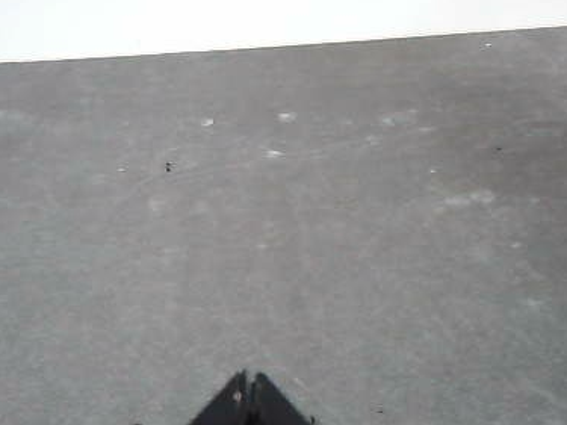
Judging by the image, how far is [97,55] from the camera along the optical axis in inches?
27.49

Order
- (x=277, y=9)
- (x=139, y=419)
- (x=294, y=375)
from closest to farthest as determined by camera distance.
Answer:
(x=139, y=419) → (x=294, y=375) → (x=277, y=9)

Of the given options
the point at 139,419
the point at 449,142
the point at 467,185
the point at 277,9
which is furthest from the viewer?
the point at 277,9

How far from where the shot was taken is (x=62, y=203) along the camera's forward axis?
0.429 m

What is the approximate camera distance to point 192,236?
0.391 m

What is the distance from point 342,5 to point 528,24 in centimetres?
19.7

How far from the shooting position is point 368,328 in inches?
12.44

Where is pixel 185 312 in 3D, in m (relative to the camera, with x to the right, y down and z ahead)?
(-0.048, 0.048, 0.329)

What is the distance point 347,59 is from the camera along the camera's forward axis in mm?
671

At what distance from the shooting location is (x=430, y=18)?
724 mm

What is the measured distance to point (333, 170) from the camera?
46.4cm

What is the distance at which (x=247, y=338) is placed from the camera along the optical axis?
0.311 m

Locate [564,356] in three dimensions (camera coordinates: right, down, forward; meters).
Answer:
(0.121, 0.062, 0.300)

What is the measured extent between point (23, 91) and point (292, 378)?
0.449 meters

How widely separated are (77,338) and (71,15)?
0.458m

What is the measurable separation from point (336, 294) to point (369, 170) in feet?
0.471

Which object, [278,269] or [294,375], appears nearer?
[294,375]

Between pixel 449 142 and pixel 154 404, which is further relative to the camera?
pixel 449 142

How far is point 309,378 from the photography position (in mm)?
287

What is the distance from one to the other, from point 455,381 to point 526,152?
0.244 metres

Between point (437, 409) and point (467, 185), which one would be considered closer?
point (437, 409)

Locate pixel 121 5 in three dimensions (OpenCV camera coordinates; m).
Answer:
(-0.158, -0.202, 0.679)

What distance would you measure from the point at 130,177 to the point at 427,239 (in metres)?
0.200
